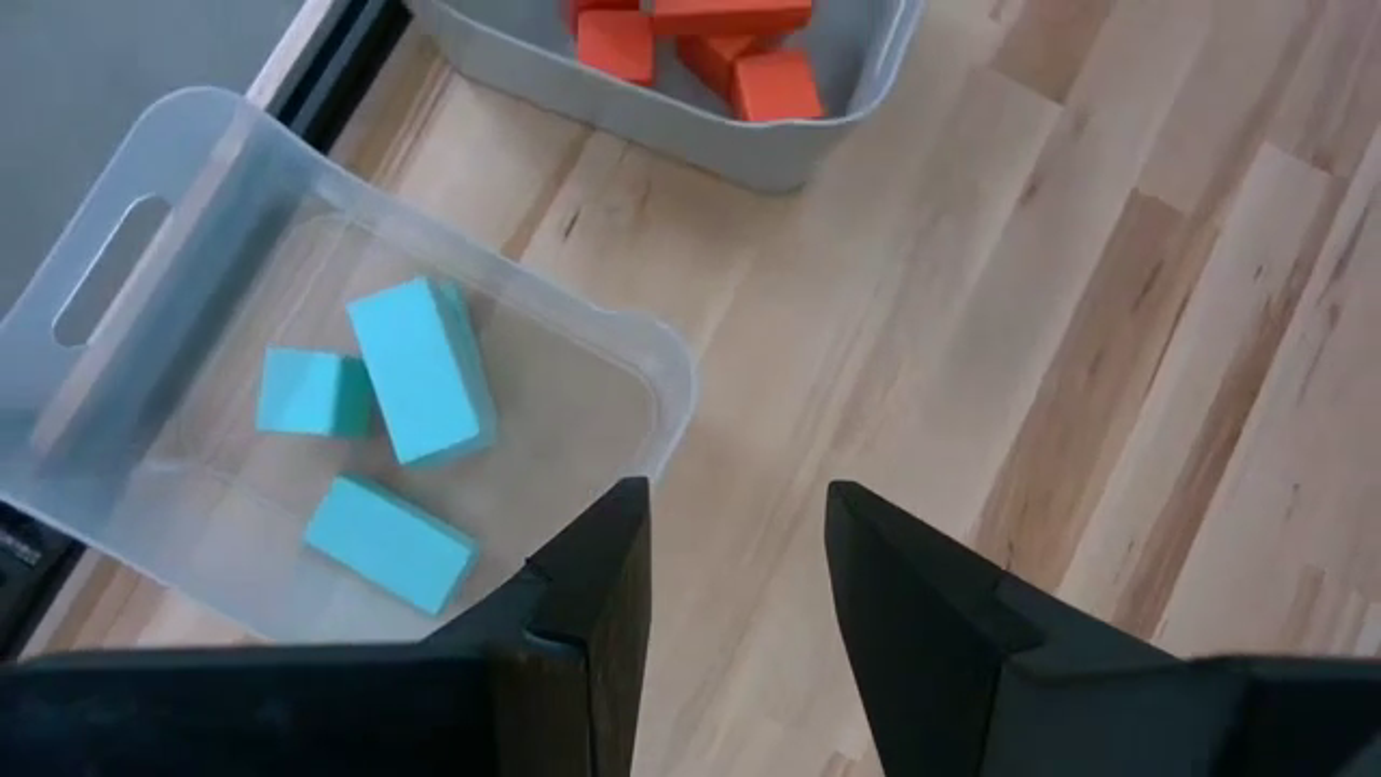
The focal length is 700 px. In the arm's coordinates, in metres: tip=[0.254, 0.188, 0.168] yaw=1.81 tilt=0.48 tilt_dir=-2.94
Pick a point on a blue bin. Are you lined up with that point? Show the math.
Blue bin: pixel (674, 389)
Where the gripper would land: (715, 498)
Error right in the picture ≈ -0.017 m
Error up in the picture ≈ 0.044 m
Picture right, in the arm's axes = (cos(yaw), sin(yaw)) = (cos(1.81), sin(1.81)) = (-0.237, 0.972)
Picture up, in the arm's axes = (-sin(yaw), cos(yaw)) = (-0.972, -0.237)
Move = error right * picture right + error up * picture up = -0.017 * (-0.237, 0.972) + 0.044 * (-0.972, -0.237) = (-0.039, -0.027) m
New position = tip + move = (0.254, 0.188) + (-0.039, -0.027) = (0.215, 0.161) m
Distance to move = sqrt((-0.039)^2 + (-0.027)^2) = 0.047 m
Lined up (within 0.02 m)? 0.047 >= 0.02, so no
